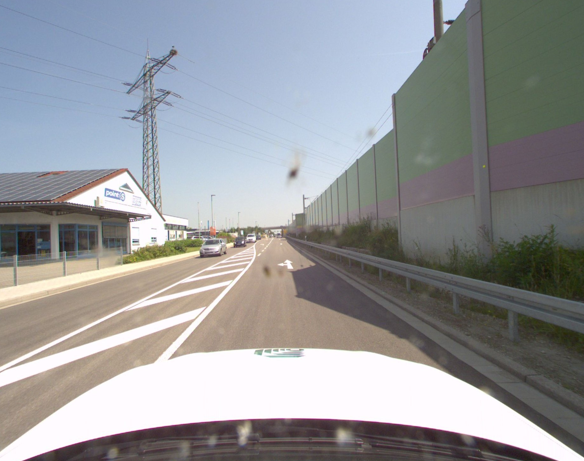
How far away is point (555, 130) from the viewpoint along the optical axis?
6151mm

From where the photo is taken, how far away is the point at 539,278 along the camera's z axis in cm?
556

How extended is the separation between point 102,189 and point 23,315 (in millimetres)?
23015

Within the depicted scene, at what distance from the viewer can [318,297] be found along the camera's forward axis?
745 cm

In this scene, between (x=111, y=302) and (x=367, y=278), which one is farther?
(x=367, y=278)

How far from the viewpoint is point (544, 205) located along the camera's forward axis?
6.34 metres

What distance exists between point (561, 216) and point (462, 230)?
2.21 m

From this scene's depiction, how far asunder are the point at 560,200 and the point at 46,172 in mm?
38382

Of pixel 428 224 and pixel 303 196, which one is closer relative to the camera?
pixel 428 224

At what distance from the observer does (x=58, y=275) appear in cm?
1355

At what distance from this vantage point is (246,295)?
7.74m

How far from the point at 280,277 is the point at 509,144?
24.2 feet

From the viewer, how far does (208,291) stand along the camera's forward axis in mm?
8233

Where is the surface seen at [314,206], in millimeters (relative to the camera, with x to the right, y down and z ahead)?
(3441, -3697, 49071)

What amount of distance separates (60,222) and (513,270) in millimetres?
25414

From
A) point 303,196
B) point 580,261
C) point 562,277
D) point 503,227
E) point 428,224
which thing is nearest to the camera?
point 580,261

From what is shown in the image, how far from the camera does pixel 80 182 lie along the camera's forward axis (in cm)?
2548

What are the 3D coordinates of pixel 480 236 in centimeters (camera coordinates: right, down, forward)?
(437, 15, 746)

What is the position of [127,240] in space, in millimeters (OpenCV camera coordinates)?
(-16933, 973, 30578)

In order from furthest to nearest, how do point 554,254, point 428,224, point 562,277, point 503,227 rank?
1. point 428,224
2. point 503,227
3. point 554,254
4. point 562,277

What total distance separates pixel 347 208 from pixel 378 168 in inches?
325

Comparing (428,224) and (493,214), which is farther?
(428,224)

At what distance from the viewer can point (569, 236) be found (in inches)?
237
